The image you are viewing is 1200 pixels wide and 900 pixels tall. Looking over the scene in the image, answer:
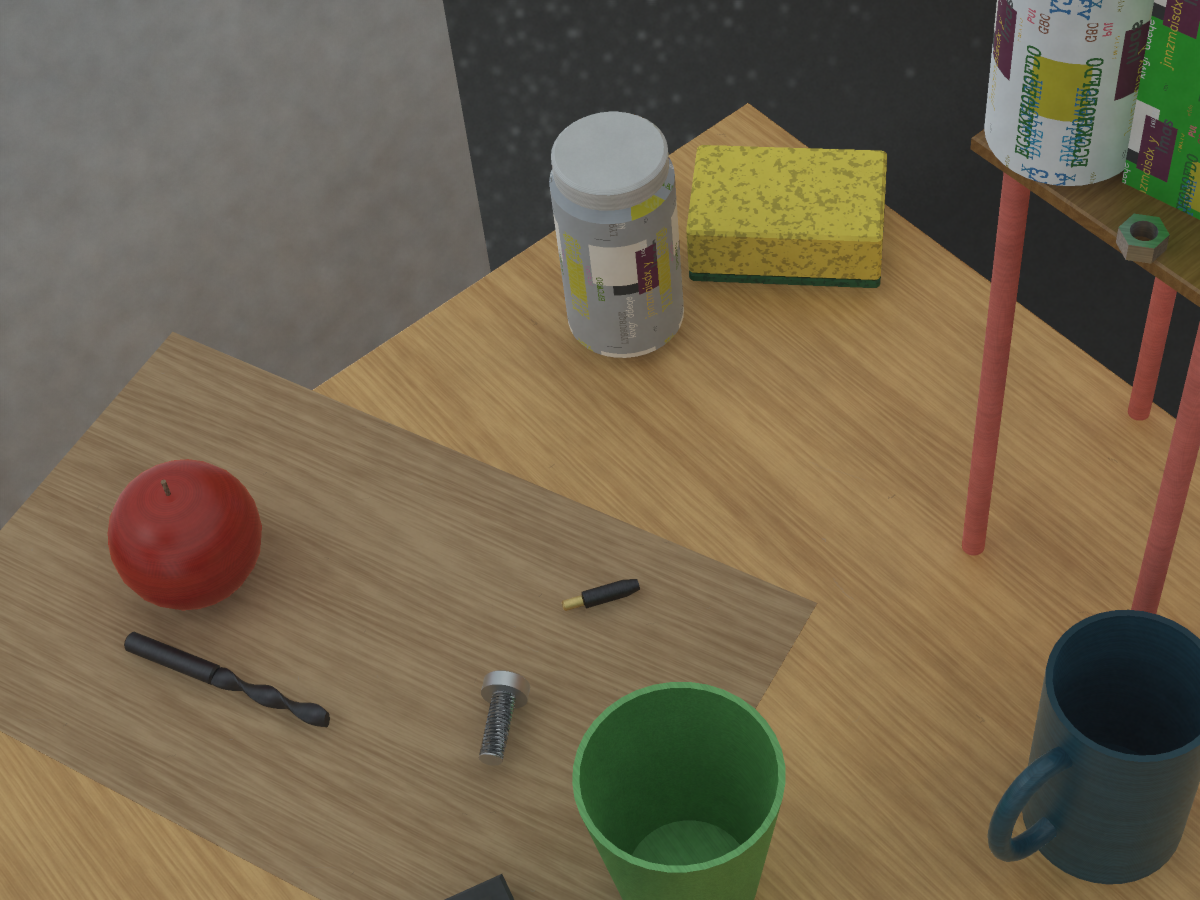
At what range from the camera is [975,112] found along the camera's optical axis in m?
2.086

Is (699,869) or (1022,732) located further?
(1022,732)

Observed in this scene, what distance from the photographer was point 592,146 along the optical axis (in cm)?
103.7

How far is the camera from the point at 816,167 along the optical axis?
1142 mm

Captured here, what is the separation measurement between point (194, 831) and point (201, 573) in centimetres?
12.4

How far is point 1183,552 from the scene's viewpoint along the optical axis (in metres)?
1.019

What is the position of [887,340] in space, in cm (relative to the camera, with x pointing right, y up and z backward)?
(15.6, 6.0, -111.6)

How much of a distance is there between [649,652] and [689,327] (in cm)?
21.0

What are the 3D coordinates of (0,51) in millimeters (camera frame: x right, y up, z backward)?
(-379, 252, -1297)

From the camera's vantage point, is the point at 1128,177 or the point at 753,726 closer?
the point at 1128,177

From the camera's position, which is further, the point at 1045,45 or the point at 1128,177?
the point at 1128,177

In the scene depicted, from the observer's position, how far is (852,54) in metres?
2.151

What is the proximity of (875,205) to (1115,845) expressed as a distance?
0.391 metres

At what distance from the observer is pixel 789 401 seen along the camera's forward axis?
1.096m

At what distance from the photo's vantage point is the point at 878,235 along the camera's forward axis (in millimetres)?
1108

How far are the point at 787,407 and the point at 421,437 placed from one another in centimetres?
19.6

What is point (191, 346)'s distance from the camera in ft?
3.777
